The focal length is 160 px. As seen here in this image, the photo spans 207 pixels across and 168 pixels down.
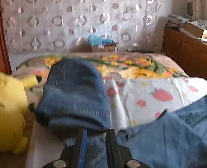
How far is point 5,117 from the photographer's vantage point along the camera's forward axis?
457 millimetres

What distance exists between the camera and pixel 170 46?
2134 mm

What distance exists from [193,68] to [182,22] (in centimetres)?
66.7

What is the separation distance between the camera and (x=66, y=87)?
413 mm

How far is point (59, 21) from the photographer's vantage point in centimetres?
185.7

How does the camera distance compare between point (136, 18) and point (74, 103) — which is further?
point (136, 18)

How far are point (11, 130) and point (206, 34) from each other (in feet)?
6.837

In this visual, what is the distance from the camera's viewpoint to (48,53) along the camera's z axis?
6.710 feet

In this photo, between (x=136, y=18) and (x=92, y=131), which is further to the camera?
(x=136, y=18)

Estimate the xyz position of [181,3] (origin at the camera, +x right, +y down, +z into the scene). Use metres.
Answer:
(1.248, -1.297, 2.029)

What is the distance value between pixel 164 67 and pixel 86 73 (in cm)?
111.4

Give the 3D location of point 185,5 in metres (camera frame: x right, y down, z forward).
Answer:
(1.334, -1.287, 2.050)

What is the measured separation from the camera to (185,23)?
1798mm

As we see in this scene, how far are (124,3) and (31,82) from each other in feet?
5.609

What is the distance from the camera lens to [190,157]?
0.232 metres

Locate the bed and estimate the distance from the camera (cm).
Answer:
[149, 93], 49.3 cm

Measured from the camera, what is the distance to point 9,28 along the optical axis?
172.2 centimetres

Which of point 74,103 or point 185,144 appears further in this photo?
point 74,103
